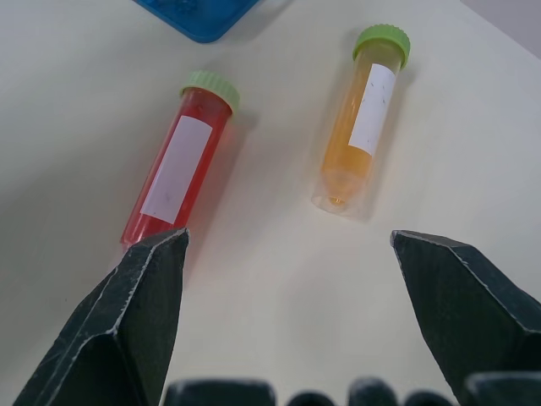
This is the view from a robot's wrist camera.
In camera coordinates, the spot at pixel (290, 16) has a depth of 9.4 in.
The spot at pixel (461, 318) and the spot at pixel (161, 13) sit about 9.5 in from each other.
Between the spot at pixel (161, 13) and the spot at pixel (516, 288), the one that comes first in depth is the spot at pixel (516, 288).
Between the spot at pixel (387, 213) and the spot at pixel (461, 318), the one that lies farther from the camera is the spot at pixel (387, 213).
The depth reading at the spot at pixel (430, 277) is 3.2 in.
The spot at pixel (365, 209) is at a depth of 7.9 in.
